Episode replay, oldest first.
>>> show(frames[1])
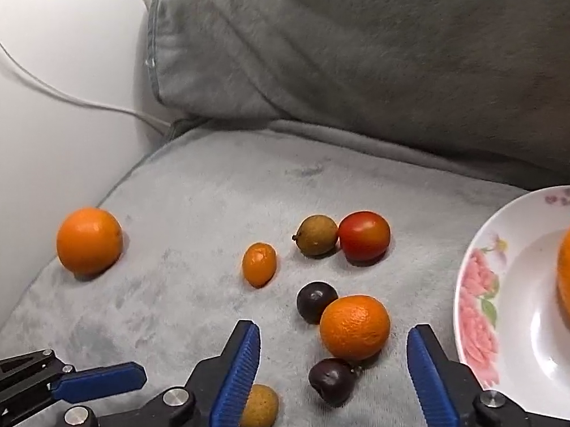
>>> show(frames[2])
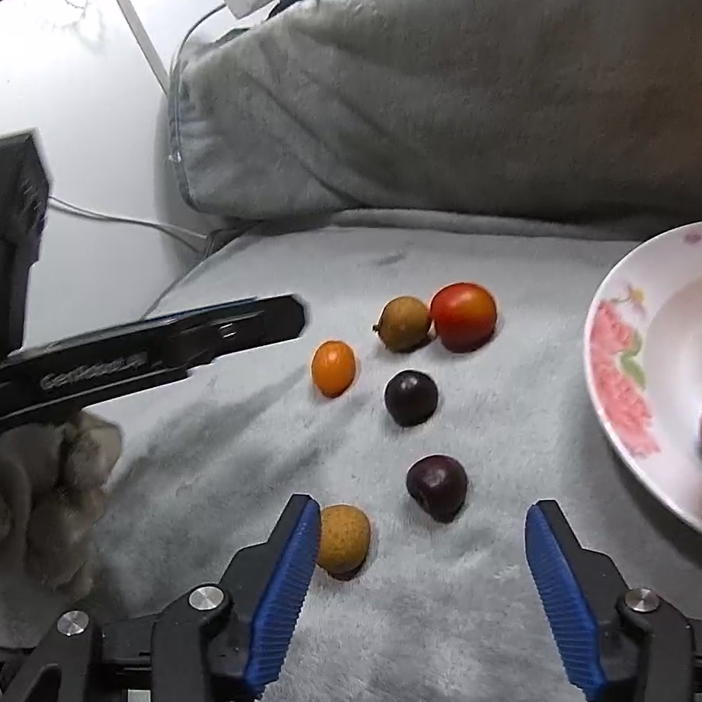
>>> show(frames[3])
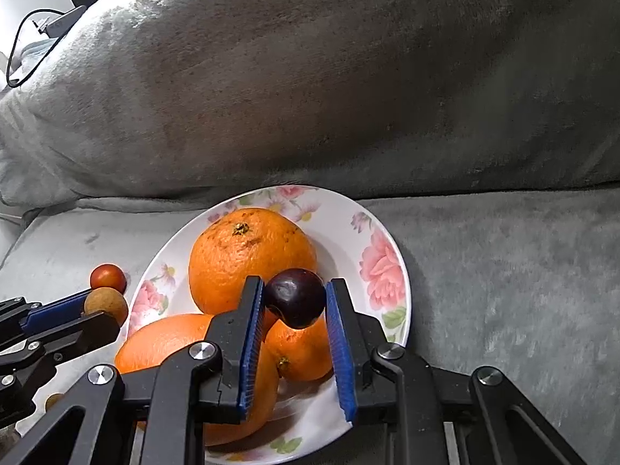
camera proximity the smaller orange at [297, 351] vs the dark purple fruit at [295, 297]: The dark purple fruit.
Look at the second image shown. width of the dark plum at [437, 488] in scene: 0.025 meters.
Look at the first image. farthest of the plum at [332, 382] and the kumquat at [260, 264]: The kumquat.
